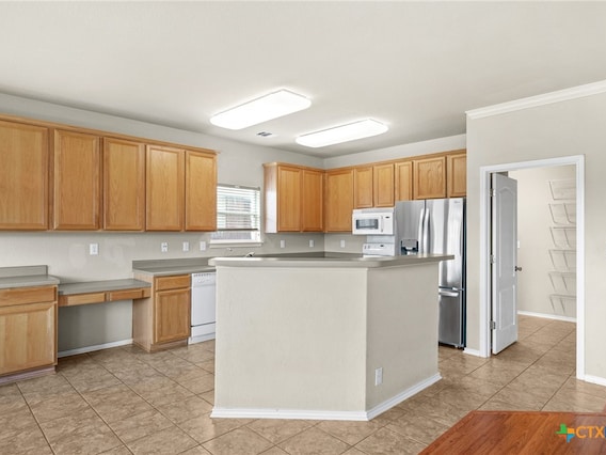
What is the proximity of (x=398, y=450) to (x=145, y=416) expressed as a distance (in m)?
1.80

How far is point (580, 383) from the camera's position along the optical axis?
342 centimetres

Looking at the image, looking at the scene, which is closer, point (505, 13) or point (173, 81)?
point (505, 13)

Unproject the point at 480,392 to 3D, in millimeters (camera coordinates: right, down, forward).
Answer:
(1493, 1385, 3230)

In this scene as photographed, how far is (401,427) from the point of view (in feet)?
8.70

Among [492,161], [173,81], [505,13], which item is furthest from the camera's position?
[492,161]

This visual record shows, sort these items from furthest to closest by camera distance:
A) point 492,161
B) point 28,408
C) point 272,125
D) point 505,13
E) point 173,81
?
1. point 272,125
2. point 492,161
3. point 173,81
4. point 28,408
5. point 505,13

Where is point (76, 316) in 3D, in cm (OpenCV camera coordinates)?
(-249, 98, 426)

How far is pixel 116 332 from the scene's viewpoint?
4593mm

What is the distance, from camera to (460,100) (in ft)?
12.9

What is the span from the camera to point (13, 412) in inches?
114

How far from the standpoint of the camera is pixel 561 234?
237 inches

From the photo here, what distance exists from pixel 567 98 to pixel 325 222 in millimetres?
3814

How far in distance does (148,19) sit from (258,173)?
361 cm

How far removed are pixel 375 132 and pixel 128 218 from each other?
10.1ft

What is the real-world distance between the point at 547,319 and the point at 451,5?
5471mm

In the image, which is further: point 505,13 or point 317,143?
point 317,143

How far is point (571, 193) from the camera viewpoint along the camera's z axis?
5.87m

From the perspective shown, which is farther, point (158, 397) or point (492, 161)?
point (492, 161)

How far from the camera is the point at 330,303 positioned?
2.77m

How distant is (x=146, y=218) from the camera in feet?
14.9

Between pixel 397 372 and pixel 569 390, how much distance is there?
5.15 feet

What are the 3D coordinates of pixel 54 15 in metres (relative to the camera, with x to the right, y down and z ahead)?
(-1.57, -1.34, 2.45)
